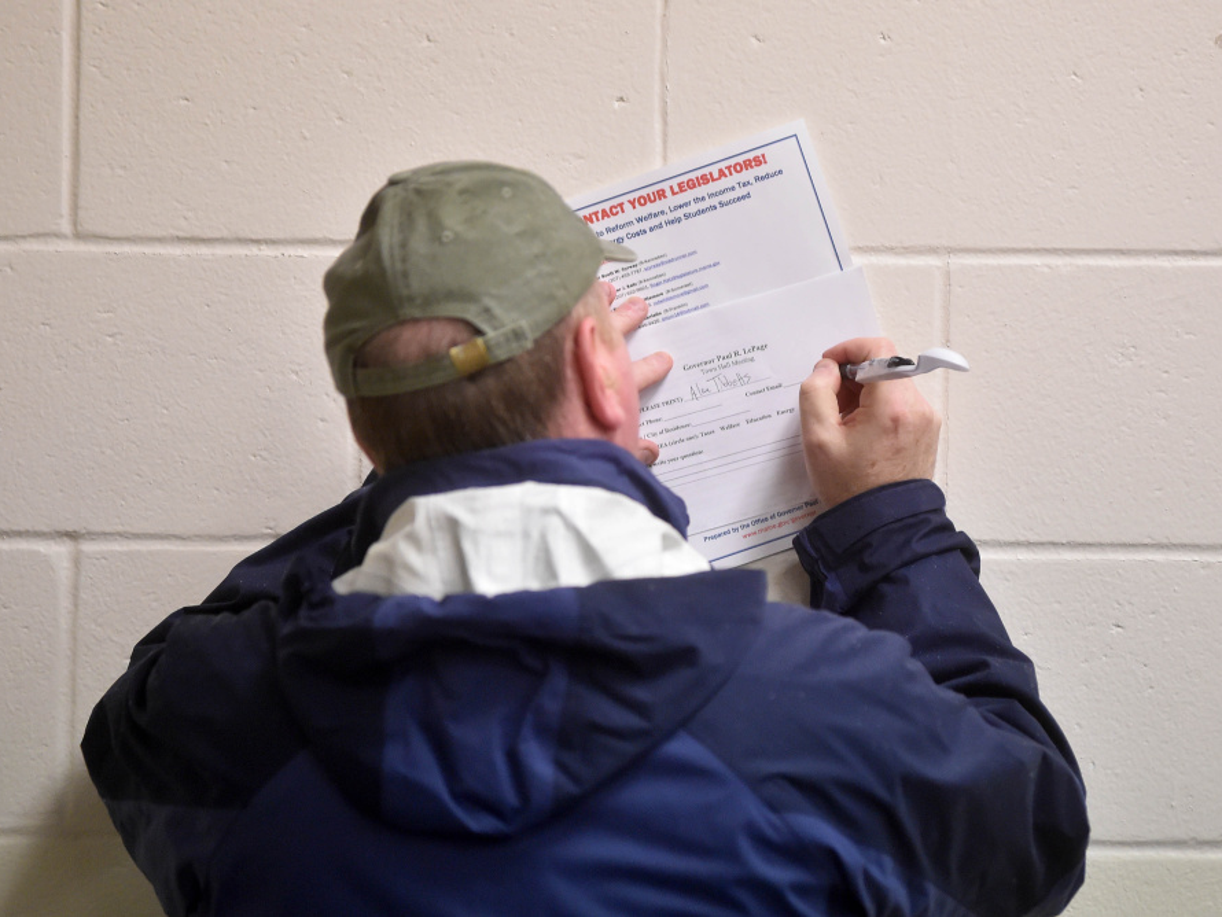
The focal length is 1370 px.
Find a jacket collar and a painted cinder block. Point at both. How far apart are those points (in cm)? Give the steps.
Jacket collar: pixel (511, 472), depth: about 71.3 cm
Painted cinder block: pixel (124, 622), depth: about 102.0 cm
Difference across the image: about 32.8 cm
Depth difference = 102.0 - 71.3 = 30.7 cm
Total distance = sqrt(difference across the image^2 + depth difference^2) = sqrt(32.8^2 + 30.7^2) = 44.9 cm
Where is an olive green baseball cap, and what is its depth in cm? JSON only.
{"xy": [459, 269], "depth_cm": 72.9}
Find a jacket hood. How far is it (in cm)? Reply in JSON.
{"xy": [503, 669], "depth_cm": 68.9}
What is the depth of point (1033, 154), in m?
1.00
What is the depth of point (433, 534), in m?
0.70
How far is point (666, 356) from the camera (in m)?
0.98
